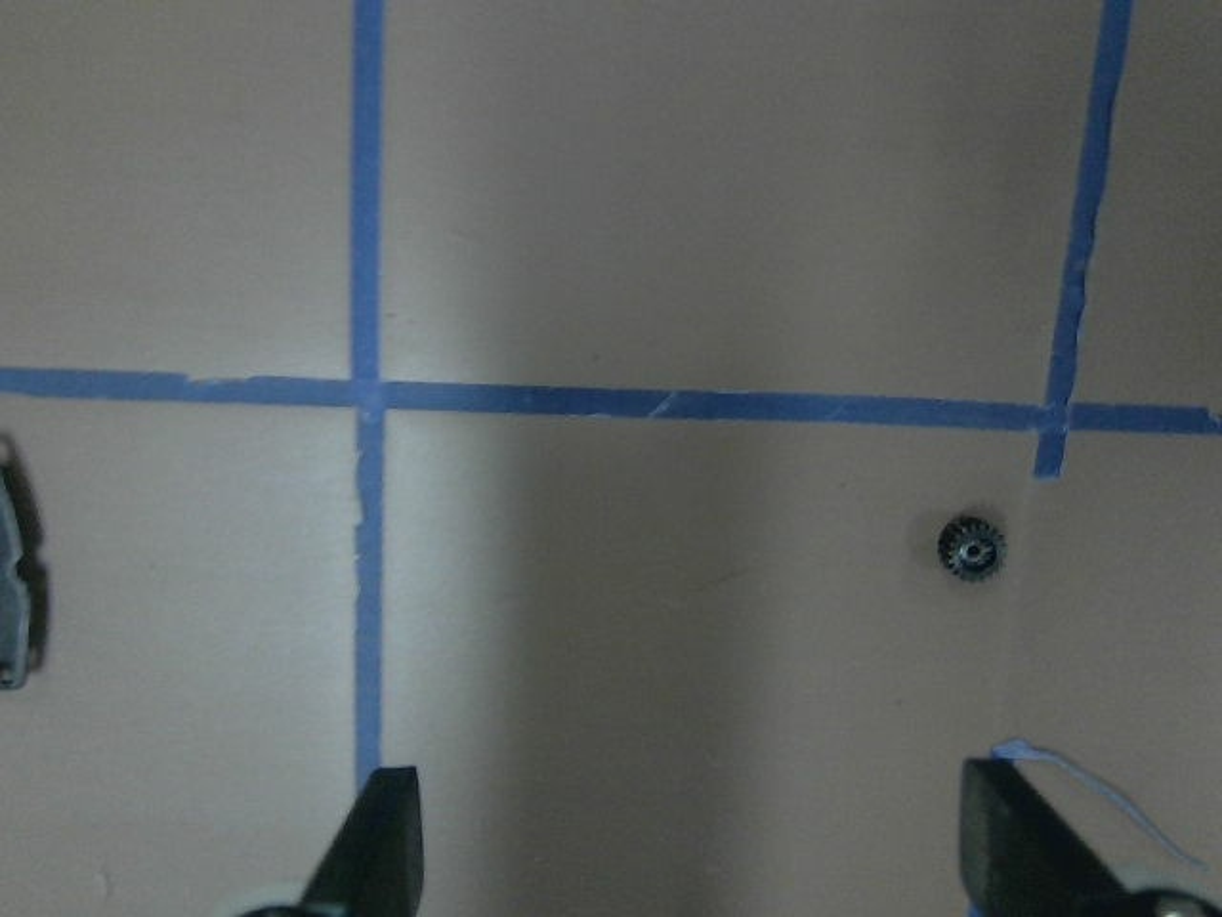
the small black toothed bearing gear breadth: 2.4 centimeters
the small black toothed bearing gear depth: 31.6 centimeters
